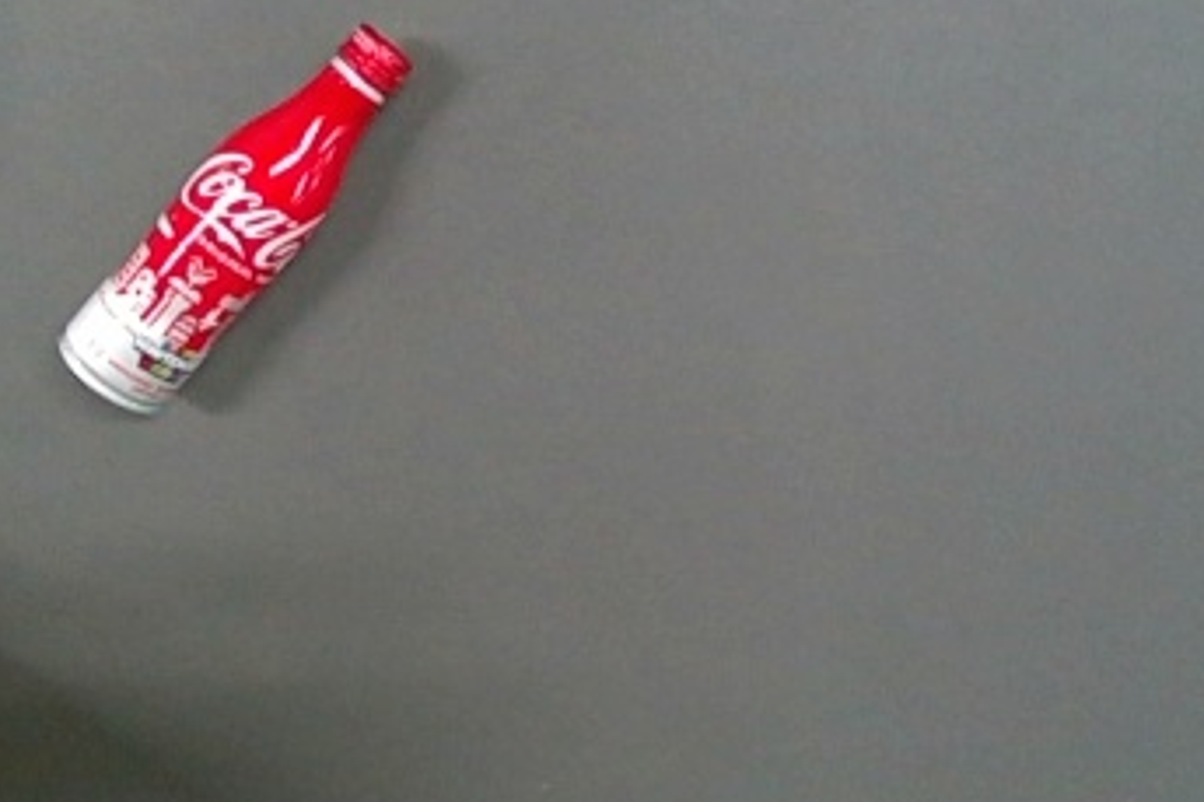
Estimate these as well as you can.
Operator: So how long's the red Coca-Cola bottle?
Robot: 188 millimeters or so.
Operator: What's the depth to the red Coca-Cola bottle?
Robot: Maybe 538 millimeters.
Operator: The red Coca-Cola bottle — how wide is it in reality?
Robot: roughly 51 millimeters
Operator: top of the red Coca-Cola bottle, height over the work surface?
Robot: Its top is 51 millimeters up.
